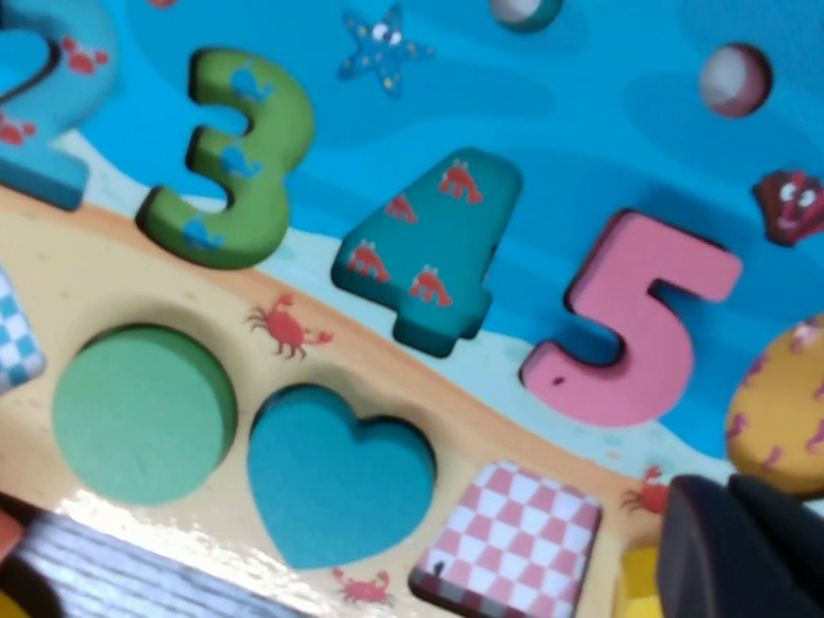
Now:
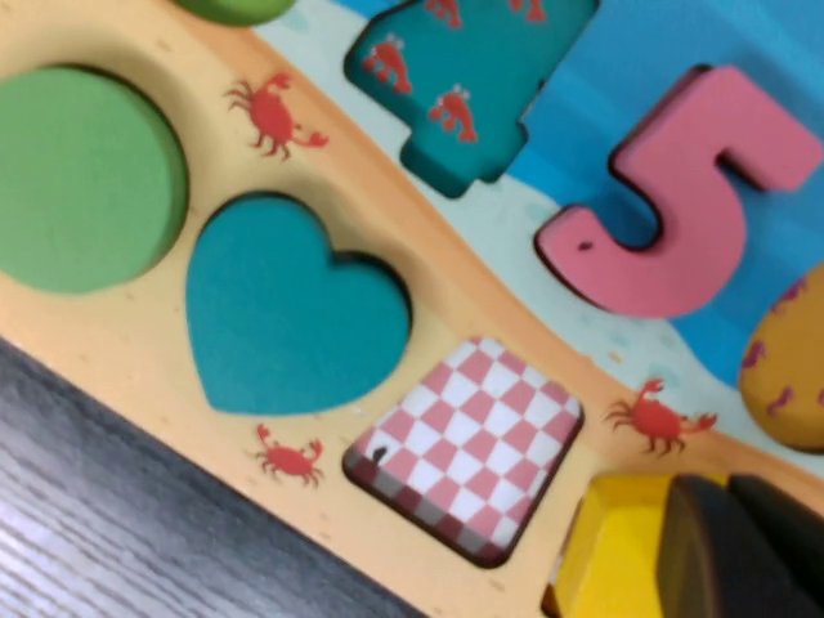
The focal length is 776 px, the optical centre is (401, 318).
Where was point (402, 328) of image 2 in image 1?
[429, 468]
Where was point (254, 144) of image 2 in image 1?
[276, 352]
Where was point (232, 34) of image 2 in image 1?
[240, 275]
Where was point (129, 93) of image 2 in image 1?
[172, 341]
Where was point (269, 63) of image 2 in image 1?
[273, 289]
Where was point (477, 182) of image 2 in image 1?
[459, 340]
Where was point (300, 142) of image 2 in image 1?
[311, 342]
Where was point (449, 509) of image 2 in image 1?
[509, 602]
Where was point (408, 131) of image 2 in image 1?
[394, 314]
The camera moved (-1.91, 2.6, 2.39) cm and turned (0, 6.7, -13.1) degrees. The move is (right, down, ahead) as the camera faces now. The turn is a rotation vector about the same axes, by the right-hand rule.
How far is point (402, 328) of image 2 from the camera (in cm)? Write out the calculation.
Match in image 1: (429, 468)
Lens distortion: small
With the camera's turn undone = (429, 468) rotated by (0, -6.7, 13.1) degrees = (304, 461)
Parallax in y = 461 − 328 = 133 px
Pixels from centre = 461 − 318 = 143 px
Depth = (focal length × move down − pixels from centre × move ahead) ÷ parallax = (776 × 2.6 − 143 × 2.39) ÷ 133 = (2017.6 − 341.77) ÷ 133 = 1675.83 ÷ 133 = 12.6 cm
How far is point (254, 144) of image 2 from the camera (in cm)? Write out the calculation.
Match in image 1: (276, 352)
Lens distortion: small
With the camera's turn undone = (276, 352) rotated by (0, -6.7, 13.1) degrees = (177, 312)
Parallax in y = 312 − 144 = 168 px
Pixels from centre = 312 − 318 = -6 px
Depth = (focal length × move down − pixels from centre × move ahead) ÷ parallax = (776 × 2.6 − (-6) × 2.39) ÷ 168 = (2017.6 − (-14.34)) ÷ 168 = 2031.94 ÷ 168 = 12.1 cm
